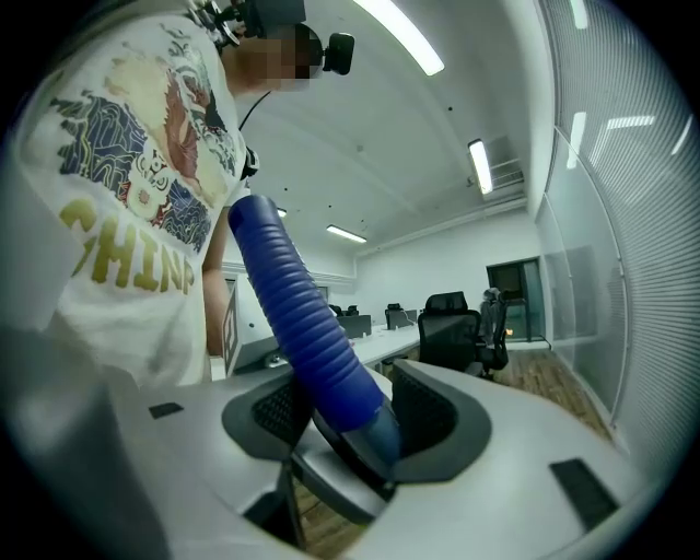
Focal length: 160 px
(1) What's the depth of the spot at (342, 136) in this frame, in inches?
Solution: 88.4
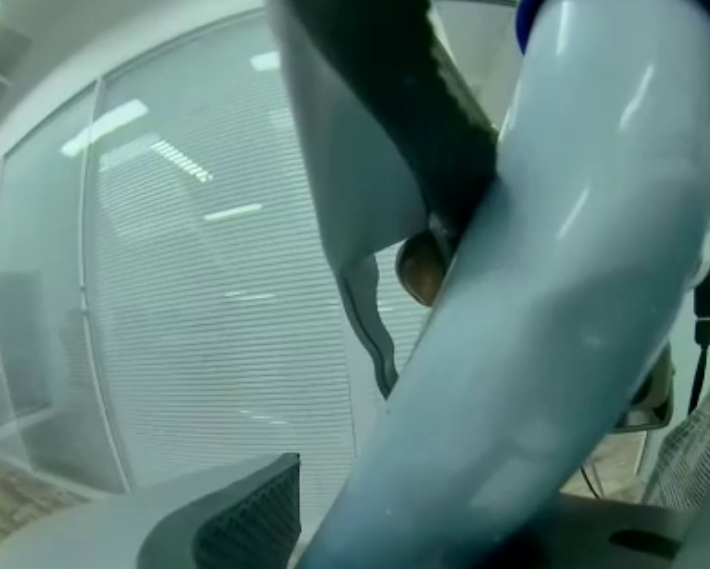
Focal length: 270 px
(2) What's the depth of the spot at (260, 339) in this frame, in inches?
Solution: 37.9
